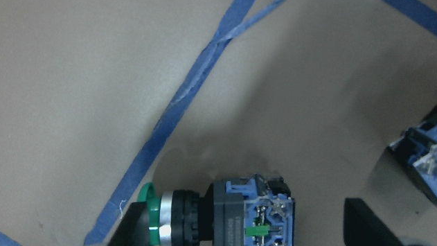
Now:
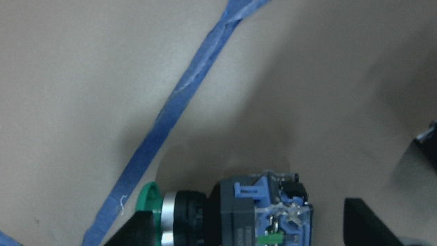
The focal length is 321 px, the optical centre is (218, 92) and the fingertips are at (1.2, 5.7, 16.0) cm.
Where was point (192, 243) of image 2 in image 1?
[188, 234]
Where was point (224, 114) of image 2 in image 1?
[216, 124]
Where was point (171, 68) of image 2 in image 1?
[168, 82]
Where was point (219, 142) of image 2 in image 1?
[212, 149]
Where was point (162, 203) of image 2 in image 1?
[160, 200]
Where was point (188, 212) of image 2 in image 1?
[184, 206]
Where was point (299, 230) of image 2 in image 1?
[283, 222]
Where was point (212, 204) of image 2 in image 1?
[206, 200]
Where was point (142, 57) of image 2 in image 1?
[142, 72]
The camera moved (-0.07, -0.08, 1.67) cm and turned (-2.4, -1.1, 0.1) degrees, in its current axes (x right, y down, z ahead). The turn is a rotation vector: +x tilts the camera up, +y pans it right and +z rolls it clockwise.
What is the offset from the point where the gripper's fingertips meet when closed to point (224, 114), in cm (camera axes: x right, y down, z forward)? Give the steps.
Same point in image 1: (216, 124)
Lens distortion: small
Corrected for the turn = (216, 124) rotated by (2.4, 1.1, -0.1) degrees = (222, 110)
Disparity in y = 110 - 114 = -4 px, too small to triangulate
Depth by eye: about 16.2 cm
Right of the camera = (x - centre x) * depth / focal length = (224 - 218) * 16.2 / 321 = 0.3 cm
Down from the camera = (y - centre y) * depth / focal length = (114 - 92) * 16.2 / 321 = 1.1 cm
From the fingertips = (right, down, depth) - fingertips = (0.3, 1.1, 16.2) - (1.2, 5.7, 16.0) = (-0.9, -4.6, 0.2) cm
Between the fingers? no
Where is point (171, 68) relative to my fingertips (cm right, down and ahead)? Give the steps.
Same point in image 1: (168, 82)
Lens distortion: small
Corrected for the turn = (168, 82) rotated by (2.4, 1.1, -0.1) degrees = (174, 69)
Disparity in x = 174 - 171 = 3 px, too small to triangulate
Depth by eye: about 16.0 cm
Right of the camera = (x - centre x) * depth / focal length = (171 - 218) * 16.0 / 321 = -2.3 cm
Down from the camera = (y - centre y) * depth / focal length = (68 - 92) * 16.0 / 321 = -1.2 cm
From the fingertips = (right, down, depth) - fingertips = (-2.3, -1.2, 16.0) - (1.2, 5.7, 16.0) = (-3.5, -6.9, 0.0) cm
Between the fingers? no
